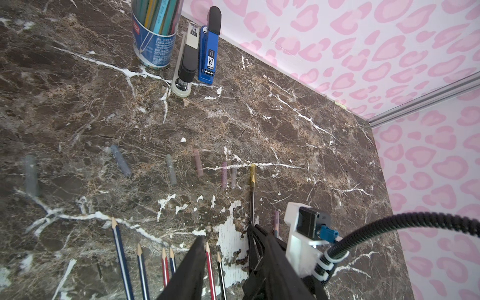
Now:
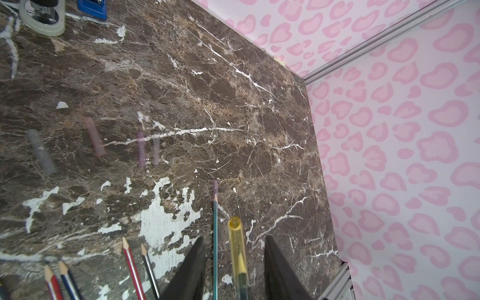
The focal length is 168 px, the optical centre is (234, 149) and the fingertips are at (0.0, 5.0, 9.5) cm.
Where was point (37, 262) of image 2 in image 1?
[159, 243]
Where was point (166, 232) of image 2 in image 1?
[235, 248]
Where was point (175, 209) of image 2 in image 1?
[243, 229]
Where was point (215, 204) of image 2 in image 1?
[276, 234]
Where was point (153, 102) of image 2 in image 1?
[234, 140]
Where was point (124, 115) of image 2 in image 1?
[215, 149]
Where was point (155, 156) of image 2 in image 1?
[232, 181]
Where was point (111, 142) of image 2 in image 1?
[206, 167]
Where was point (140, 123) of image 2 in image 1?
[225, 155]
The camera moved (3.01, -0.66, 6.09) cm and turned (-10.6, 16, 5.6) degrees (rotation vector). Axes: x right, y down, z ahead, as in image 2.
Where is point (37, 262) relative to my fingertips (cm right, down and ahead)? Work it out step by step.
In image 1: (159, 243)
Lens distortion: small
Corrected for the turn = (159, 243) rotated by (10.6, -16, -5.6) degrees = (114, 227)
Shift in x = 114 - 37 = 77 px
Pixels from centre = 114 - 234 = -120 px
Depth = (focal length * move right - pixels from centre * move ahead) / shift = (168 * 3.01 - (-120) * 6.09) / 77 = (505.68 - (-730.8)) / 77 = 1236.48 / 77 = 16.1 cm
Right of the camera ≈ -19.0 cm
Down from the camera ≈ 10.2 cm
Offset = (right, down, depth) - fingertips = (-19.0, 10.2, 16.1) - (0.0, 5.0, 9.5) = (-19.0, 5.2, 6.6) cm
Is that point where the fingertips would close? no
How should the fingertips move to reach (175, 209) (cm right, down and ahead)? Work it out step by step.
In image 1: (243, 229)
Lens distortion: small
Corrected for the turn = (243, 229) rotated by (10.6, -16, -5.6) degrees = (202, 196)
Shift in x = 202 - 175 = 27 px
Pixels from centre = 202 - 234 = -32 px
Depth = (focal length * move right - pixels from centre * move ahead) / shift = (168 * 3.01 - (-32) * 6.09) / 27 = (505.68 - (-194.88)) / 27 = 700.56 / 27 = 25.9 cm
Right of the camera ≈ -9.0 cm
Down from the camera ≈ 8.7 cm
Offset = (right, down, depth) - fingertips = (-9.0, 8.7, 25.9) - (0.0, 5.0, 9.5) = (-9.0, 3.7, 16.4) cm
Is that point where the fingertips would close? no
